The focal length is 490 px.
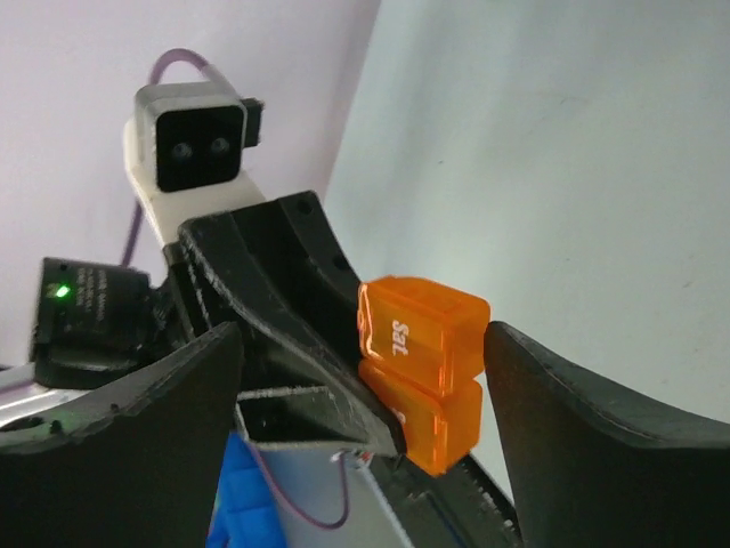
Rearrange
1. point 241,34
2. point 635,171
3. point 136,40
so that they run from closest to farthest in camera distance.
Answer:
point 635,171 < point 136,40 < point 241,34

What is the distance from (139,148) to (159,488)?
171mm

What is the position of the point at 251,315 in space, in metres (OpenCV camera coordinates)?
(-0.043, 0.016, 0.187)

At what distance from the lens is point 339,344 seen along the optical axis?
0.21m

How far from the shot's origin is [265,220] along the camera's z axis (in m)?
0.23

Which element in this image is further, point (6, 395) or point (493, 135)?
point (493, 135)

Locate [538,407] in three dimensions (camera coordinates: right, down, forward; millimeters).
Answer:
(37, 28, 103)

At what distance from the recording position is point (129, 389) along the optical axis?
9.3cm

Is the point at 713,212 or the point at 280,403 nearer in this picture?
the point at 280,403

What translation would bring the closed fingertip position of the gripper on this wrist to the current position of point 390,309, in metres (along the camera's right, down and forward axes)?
(0.009, -0.006, 0.006)

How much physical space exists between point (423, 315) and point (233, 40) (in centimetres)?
62.6

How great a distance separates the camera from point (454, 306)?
14.8 cm

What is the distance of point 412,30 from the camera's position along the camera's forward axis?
1.926ft

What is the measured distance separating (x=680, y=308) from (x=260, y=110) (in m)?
0.27

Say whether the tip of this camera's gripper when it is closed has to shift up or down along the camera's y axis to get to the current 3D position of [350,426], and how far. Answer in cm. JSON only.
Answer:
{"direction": "down", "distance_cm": 3.5}

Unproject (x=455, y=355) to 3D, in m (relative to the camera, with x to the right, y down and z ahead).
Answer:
(0.027, 0.024, 0.144)

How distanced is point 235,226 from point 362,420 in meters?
0.10

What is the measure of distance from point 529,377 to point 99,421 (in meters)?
0.08

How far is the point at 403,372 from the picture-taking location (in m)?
0.16

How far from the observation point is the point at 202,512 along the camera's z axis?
0.369ft

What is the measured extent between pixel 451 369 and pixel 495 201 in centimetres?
32.9

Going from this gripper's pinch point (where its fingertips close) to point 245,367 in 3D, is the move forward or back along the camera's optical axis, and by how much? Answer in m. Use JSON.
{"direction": "forward", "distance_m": 0.055}

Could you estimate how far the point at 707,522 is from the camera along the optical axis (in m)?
0.06

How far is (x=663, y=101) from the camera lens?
1.060ft

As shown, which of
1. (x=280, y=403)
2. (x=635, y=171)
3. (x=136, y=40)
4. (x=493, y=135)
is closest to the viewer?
(x=280, y=403)

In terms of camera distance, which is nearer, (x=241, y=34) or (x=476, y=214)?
(x=476, y=214)

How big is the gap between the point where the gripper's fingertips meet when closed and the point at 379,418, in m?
0.03
